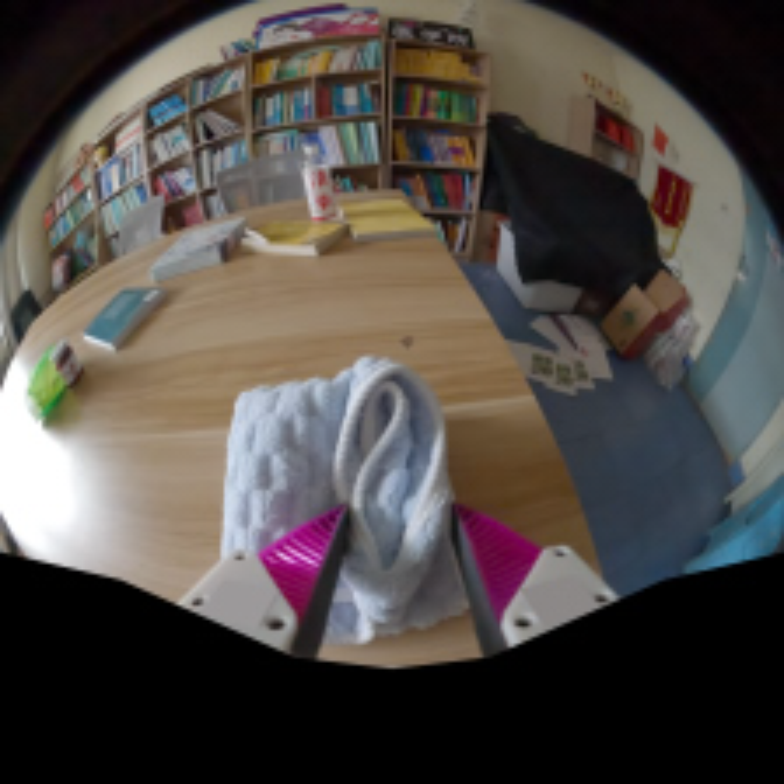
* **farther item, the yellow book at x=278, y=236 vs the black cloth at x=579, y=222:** The black cloth
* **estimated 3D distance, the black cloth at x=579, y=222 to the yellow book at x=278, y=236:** 163.5 centimetres
